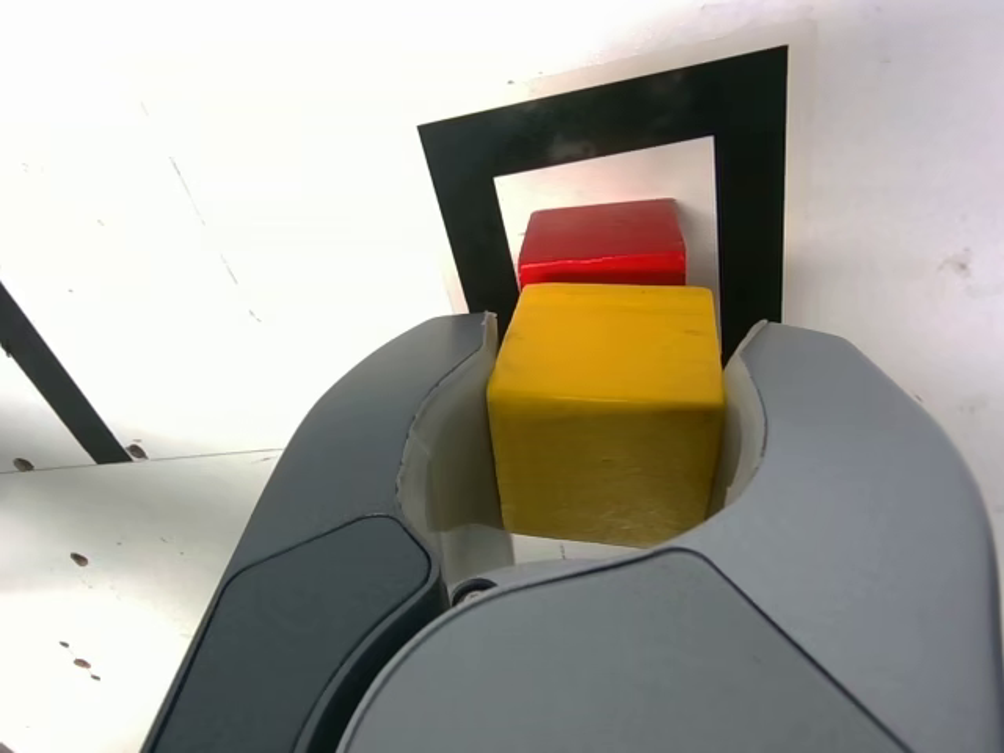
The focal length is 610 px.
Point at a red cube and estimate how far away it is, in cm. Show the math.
Position in the image: (615, 243)
Endpoints: (522, 243), (682, 242)
Size in the image = √((682 − 522)² + (243 − 242)²) = 160 px
True size ≈ 4.1 cm
Depth = focal length × true size ÷ size in the image = 610 × 4.1 ÷ 160 = 15.6 cm
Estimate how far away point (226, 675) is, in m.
0.061
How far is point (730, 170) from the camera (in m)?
0.167
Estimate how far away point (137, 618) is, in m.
0.347
